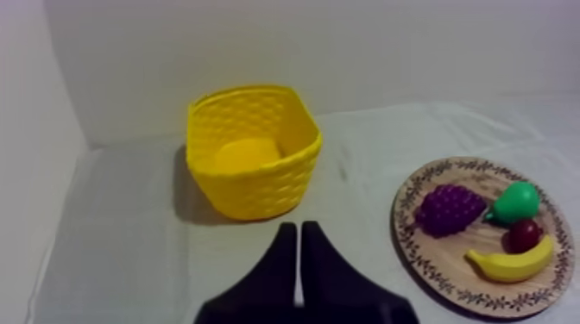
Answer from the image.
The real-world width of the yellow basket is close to 18.2 cm.
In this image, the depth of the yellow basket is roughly 62.2 cm.
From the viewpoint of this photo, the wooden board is 34.8 cm away.
